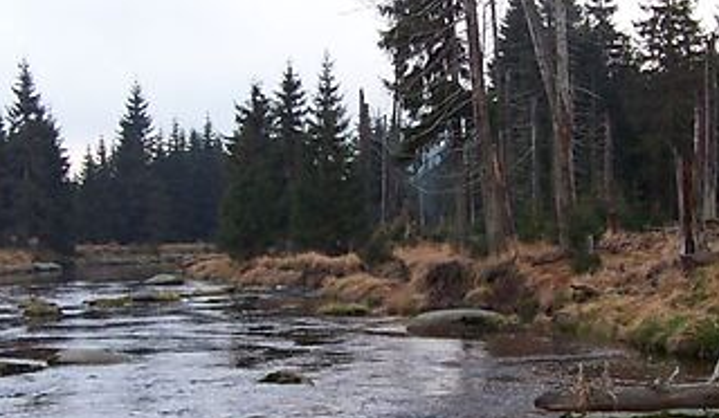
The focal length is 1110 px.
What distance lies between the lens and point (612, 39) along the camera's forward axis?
65921 millimetres

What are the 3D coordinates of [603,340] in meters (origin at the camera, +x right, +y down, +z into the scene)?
(4.54, 2.44, 20.48)

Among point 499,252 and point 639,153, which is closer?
point 499,252

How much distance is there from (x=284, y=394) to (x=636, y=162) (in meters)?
51.2

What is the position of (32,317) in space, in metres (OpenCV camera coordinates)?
(-8.91, 2.98, 30.76)

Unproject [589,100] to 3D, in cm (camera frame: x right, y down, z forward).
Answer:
(1354, -640, 6521)

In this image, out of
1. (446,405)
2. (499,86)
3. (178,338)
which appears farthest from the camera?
(499,86)

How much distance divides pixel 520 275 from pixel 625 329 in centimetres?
779

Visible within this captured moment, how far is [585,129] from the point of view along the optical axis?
64089mm

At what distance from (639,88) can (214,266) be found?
82.5 ft

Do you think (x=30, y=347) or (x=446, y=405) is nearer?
(x=446, y=405)

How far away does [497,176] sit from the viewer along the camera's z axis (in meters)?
31.5

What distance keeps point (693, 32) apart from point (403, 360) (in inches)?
1717

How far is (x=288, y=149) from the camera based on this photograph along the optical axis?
6182 centimetres

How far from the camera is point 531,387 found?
15.4m

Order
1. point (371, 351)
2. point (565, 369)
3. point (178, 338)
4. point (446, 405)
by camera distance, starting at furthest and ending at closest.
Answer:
point (178, 338), point (371, 351), point (565, 369), point (446, 405)

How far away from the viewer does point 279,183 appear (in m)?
60.0

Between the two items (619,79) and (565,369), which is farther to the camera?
(619,79)

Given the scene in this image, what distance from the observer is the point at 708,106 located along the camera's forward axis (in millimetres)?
49996

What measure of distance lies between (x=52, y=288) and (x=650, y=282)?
3213 centimetres

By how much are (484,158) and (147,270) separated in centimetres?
3891

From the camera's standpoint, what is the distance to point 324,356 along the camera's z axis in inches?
796

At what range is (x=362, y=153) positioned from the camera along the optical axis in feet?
219
